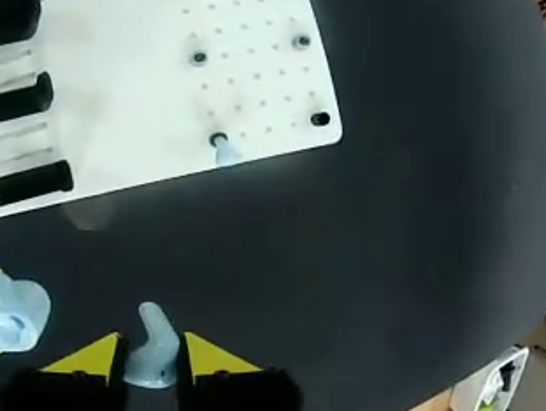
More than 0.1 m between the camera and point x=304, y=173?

Yes.

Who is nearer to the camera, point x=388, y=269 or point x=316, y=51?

Point x=316, y=51.

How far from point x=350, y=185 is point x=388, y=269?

0.091 m.

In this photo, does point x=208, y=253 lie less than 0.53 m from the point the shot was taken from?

Yes.

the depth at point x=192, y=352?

0.092 m.

